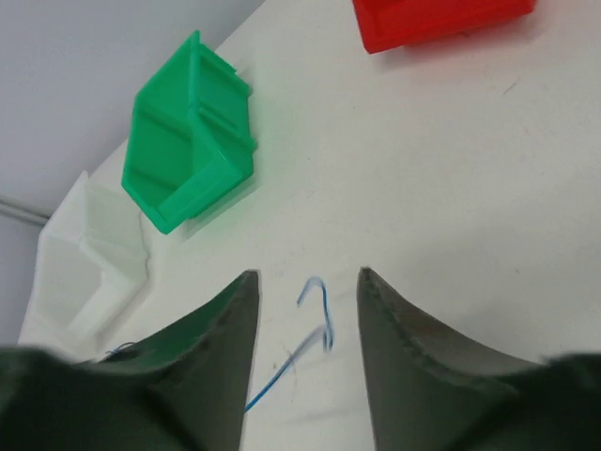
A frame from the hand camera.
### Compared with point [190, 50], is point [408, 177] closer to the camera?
Yes

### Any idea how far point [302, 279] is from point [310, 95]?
~18.3 cm

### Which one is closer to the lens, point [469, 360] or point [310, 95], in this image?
Point [469, 360]

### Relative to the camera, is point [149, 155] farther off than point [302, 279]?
Yes

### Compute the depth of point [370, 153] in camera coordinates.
~30.5 cm

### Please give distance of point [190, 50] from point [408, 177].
~27.2 cm

